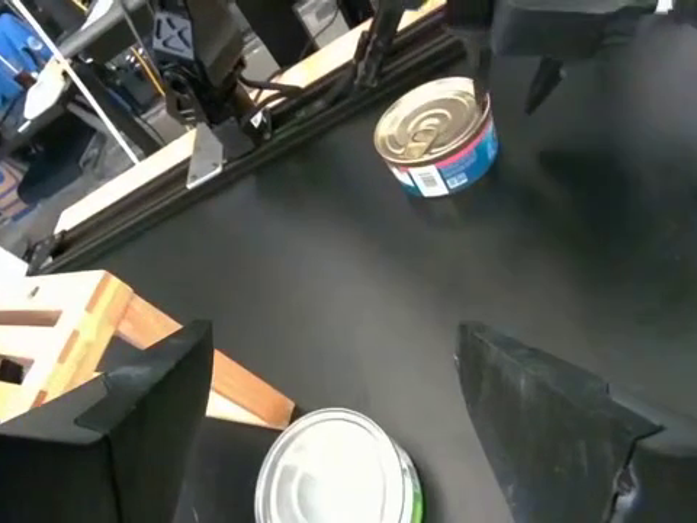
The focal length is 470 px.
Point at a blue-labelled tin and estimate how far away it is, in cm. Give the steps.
Pixel: (434, 130)
Edges: (392, 171), (488, 104)
Apparent span = √((488 - 392)² + (171 - 104)²) = 117 px
Actual span ≈ 7.8 cm
Depth = focal length · actual span / apparent span = 470 · 7.8 / 117 = 31.3 cm
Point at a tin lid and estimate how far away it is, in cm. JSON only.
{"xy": [331, 478], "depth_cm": 24.1}
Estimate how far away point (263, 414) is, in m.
0.292
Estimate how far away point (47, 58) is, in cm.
209.3
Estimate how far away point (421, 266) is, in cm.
32.9
